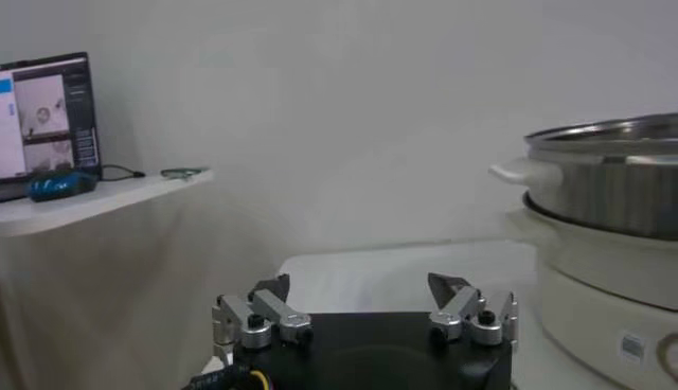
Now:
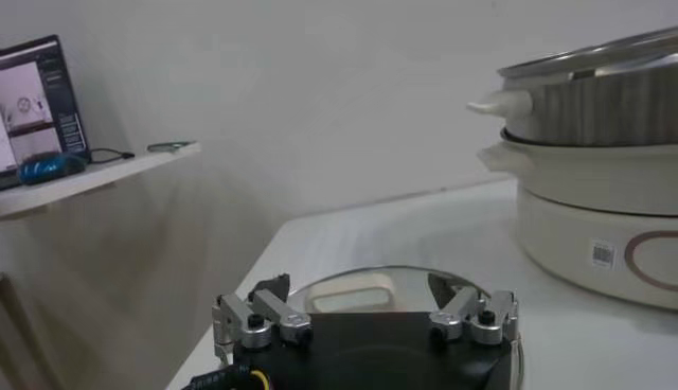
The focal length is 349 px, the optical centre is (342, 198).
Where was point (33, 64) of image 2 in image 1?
[58, 77]
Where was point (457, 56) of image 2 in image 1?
[477, 110]
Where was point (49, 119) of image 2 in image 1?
[66, 131]
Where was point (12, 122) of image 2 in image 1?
[29, 130]
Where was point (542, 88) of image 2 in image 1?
[574, 167]
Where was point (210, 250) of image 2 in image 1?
[208, 277]
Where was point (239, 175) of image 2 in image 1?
[247, 204]
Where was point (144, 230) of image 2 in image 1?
[144, 249]
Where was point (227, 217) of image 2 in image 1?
[229, 245]
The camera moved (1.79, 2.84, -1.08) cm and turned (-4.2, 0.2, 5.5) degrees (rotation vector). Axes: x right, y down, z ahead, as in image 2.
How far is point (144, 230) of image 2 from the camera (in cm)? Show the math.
Same point in image 1: (144, 249)
Lens distortion: small
Without the rotation = (144, 249) rotated by (4.2, -0.2, -5.5) degrees = (149, 242)
Disparity in y = 242 - 230 = 12 px
Pixels from centre = 242 - 198 = 44 px
Depth = (focal length · move down - pixels from centre · move ahead) / disparity = (349 · 2.84 - 44 · (-1.08)) / 12 = (991.16 - (-47.52)) / 12 = 1038.68 / 12 = 86.6 cm
